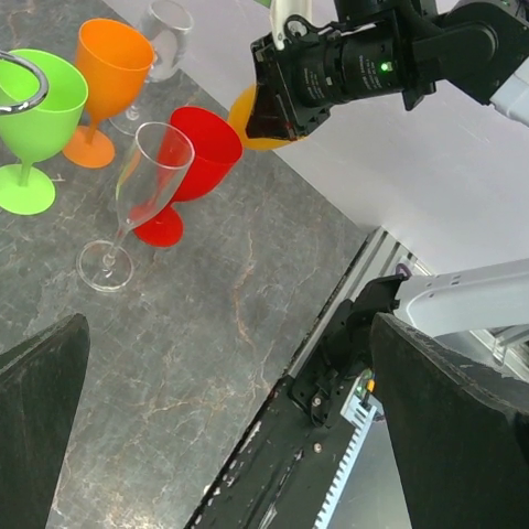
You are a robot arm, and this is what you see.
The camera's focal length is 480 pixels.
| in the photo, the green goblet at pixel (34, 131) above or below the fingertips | above |
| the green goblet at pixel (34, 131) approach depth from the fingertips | 30.0 cm |
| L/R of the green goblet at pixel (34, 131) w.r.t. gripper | left |
